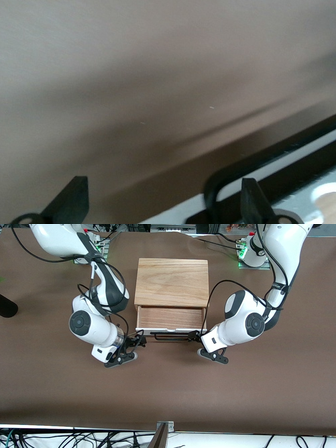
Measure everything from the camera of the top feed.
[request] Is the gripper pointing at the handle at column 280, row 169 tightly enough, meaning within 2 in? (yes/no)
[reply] no
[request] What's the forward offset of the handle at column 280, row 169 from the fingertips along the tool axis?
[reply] 0.08 m
